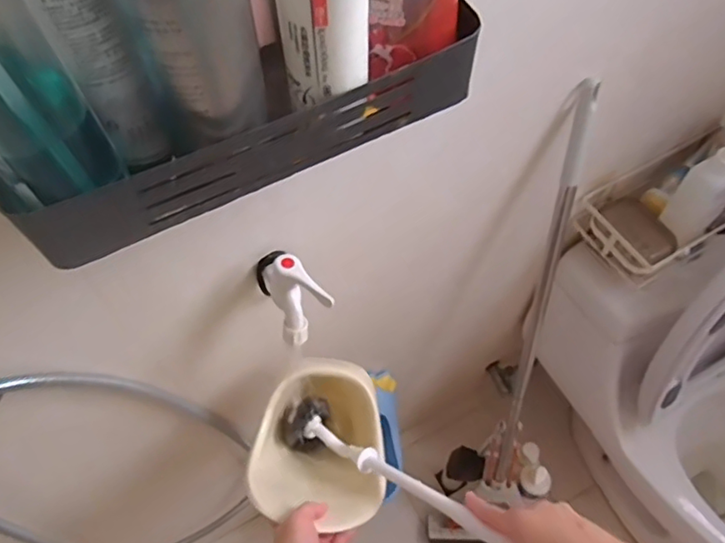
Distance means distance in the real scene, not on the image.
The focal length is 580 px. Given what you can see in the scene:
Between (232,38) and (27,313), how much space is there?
0.369m

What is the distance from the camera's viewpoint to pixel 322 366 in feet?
2.250

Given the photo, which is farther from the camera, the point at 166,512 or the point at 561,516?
the point at 166,512

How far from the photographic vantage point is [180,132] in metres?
0.331

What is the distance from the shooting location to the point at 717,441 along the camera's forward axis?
1.133m

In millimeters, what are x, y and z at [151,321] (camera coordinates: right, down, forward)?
(-221, 53, 604)

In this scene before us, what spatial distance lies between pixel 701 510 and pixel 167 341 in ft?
3.013

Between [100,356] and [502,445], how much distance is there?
78.1 centimetres

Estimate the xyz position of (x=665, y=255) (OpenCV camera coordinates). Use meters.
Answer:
(0.456, -0.024, 0.871)

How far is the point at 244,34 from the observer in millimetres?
293

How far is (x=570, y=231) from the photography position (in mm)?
946

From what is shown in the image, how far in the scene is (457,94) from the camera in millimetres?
395

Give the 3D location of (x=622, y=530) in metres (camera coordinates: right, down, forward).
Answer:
(0.564, 0.564, 1.255)

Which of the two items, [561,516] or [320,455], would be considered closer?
[561,516]

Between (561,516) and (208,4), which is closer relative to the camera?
(208,4)

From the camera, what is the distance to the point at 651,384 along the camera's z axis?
3.219 ft

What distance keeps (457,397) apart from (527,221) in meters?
0.641

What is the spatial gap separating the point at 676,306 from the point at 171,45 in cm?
88.7

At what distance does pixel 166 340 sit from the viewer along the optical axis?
636 mm

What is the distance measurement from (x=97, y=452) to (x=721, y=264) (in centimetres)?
100.4

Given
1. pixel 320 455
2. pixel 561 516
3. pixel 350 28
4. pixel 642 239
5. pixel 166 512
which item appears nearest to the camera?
pixel 350 28

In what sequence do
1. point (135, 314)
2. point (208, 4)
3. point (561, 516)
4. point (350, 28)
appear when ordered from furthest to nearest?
point (135, 314), point (561, 516), point (350, 28), point (208, 4)

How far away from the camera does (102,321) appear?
1.869 feet
